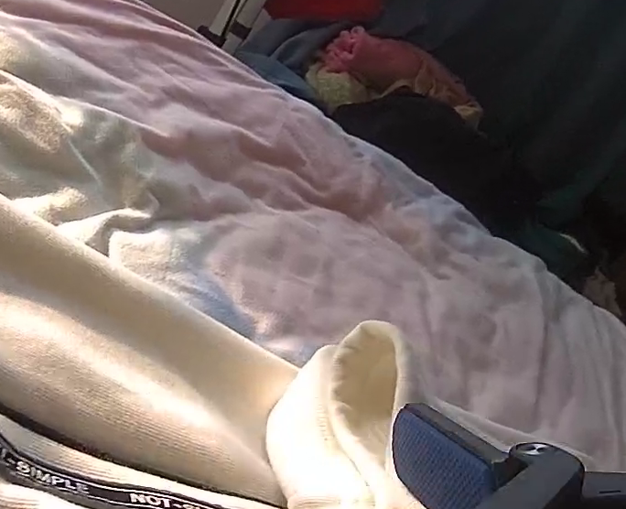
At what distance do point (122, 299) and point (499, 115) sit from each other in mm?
1598

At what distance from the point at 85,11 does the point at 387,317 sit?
326 mm

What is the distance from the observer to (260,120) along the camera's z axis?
1.804 feet

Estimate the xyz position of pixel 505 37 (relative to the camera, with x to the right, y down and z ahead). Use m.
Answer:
(0.496, -0.529, 1.610)

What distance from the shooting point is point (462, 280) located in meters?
0.599

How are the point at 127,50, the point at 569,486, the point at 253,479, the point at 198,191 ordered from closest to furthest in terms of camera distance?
the point at 569,486 → the point at 253,479 → the point at 198,191 → the point at 127,50

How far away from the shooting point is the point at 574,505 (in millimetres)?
93

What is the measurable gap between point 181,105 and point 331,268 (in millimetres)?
162

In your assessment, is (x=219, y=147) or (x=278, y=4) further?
(x=278, y=4)

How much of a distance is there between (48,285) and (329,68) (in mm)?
1244

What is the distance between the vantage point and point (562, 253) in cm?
130.2

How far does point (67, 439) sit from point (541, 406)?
0.412m

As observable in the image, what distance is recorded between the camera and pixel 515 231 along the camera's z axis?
1.323 metres

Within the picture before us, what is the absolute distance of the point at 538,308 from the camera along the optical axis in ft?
2.154

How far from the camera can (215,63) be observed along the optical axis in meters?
0.580

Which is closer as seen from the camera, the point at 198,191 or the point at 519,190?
the point at 198,191

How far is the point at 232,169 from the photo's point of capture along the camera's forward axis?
48.1 centimetres

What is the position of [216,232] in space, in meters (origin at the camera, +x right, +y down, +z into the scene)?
(-0.058, -0.013, 0.413)

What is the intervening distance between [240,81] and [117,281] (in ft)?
1.211

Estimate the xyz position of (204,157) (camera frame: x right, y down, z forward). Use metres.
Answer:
(-0.073, -0.066, 0.458)

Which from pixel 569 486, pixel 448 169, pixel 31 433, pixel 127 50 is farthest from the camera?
pixel 448 169

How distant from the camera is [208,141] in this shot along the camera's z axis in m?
0.469
